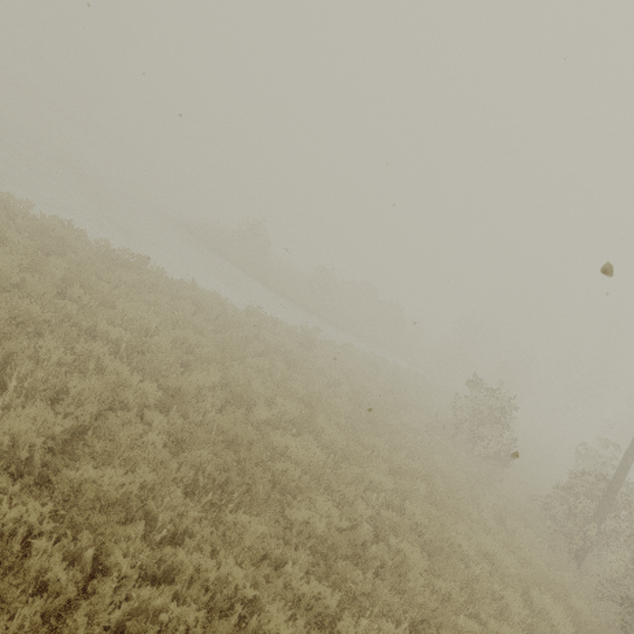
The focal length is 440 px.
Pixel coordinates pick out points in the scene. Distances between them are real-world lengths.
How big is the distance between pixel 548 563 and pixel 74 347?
11.5m

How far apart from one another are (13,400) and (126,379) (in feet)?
5.51

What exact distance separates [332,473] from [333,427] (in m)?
1.84

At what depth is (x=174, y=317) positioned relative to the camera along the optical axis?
11.6 metres

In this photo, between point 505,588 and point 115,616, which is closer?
point 115,616

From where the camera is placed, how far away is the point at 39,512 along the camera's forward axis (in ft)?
13.8

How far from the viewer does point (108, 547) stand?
432 centimetres

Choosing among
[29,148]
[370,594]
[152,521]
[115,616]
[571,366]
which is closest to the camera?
[115,616]

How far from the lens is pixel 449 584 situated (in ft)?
20.5

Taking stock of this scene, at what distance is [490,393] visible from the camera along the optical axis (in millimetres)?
15104

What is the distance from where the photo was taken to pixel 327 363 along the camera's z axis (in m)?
15.5

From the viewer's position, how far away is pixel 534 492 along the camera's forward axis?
14.4 m

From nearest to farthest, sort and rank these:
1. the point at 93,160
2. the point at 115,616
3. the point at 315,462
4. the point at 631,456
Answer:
the point at 115,616, the point at 315,462, the point at 631,456, the point at 93,160

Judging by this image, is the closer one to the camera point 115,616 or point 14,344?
point 115,616

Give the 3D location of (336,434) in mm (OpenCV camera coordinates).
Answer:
(461, 2623, 9550)

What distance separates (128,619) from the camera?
4.01 metres

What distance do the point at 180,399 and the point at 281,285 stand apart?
64.7 feet

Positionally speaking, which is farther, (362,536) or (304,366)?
(304,366)

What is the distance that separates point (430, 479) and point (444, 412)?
8.86 metres
